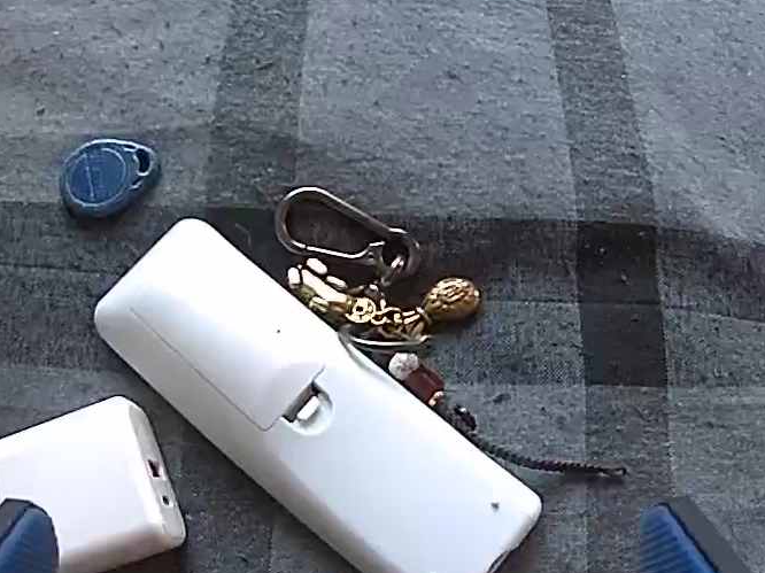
After rotating the image a quarter turn to the right, would the blue fob sit above or below the white remote?
Answer:
above
With image rows numbered from the top starting at zero, is the row number of the blue fob larger than that of the white remote?
Answer:
no
If this photo were printed on thin paper and viewed from the back against a light, which side would the blue fob be on, right or left?
Answer:
right
With image rows numbered from the top starting at zero, is the row number of the blue fob smaller than that of the white remote?
Answer:
yes
